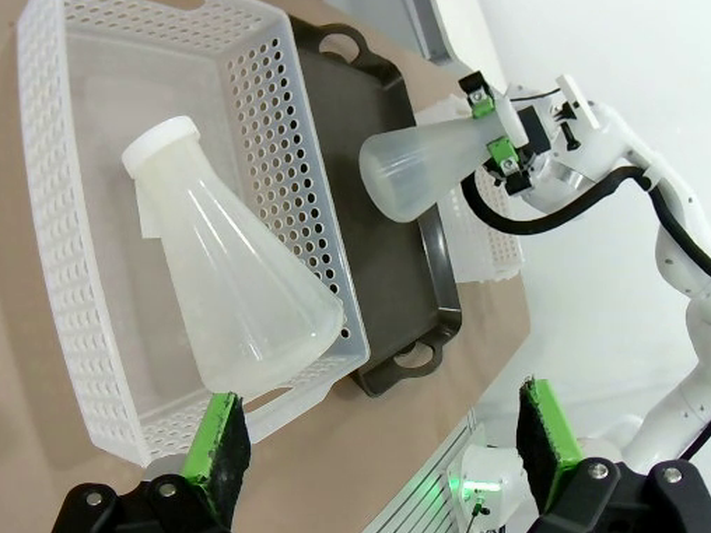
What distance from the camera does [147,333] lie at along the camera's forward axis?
308mm

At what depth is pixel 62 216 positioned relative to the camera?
0.719 feet

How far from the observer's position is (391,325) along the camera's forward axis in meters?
0.569

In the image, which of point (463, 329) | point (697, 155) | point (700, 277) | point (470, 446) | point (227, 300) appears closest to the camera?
point (227, 300)

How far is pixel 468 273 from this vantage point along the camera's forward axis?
2.423ft

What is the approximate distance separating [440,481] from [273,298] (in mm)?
781

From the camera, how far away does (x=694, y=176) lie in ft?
4.623

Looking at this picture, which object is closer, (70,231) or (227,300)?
(70,231)

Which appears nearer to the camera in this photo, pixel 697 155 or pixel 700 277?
pixel 700 277

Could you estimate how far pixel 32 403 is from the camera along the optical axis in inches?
9.09

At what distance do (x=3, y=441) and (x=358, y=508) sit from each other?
1.128 ft

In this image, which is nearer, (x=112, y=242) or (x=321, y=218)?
(x=112, y=242)

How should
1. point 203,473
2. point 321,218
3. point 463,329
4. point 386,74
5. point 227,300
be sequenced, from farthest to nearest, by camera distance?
point 463,329 > point 386,74 > point 321,218 > point 227,300 > point 203,473

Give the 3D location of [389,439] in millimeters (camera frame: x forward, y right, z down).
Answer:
(530, 37, 189)

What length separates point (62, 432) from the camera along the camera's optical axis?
24.2 cm

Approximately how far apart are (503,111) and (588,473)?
0.421m

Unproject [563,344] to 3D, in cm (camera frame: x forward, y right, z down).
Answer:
(172.7, 75.5, 28.9)

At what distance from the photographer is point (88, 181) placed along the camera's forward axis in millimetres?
288

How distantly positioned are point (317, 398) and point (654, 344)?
1.639 metres

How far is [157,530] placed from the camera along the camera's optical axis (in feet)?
0.310

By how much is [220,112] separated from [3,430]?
29.6cm

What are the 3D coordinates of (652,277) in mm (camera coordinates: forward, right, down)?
(1529, 1015, 44)

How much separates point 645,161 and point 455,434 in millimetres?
691
